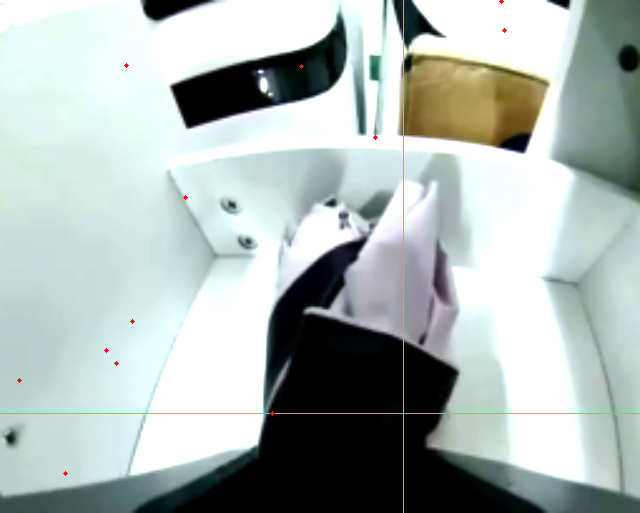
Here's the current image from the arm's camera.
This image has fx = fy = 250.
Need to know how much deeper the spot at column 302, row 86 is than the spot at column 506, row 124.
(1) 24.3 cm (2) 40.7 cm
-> 1
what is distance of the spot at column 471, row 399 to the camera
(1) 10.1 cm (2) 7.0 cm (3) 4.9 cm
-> 1
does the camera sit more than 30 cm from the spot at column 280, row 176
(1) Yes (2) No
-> 2
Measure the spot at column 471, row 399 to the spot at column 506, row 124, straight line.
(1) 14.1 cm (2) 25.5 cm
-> 2
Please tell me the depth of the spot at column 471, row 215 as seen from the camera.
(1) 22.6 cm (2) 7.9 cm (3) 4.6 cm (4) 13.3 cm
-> 4
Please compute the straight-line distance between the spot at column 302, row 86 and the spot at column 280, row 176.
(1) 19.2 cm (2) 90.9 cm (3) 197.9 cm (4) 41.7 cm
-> 4
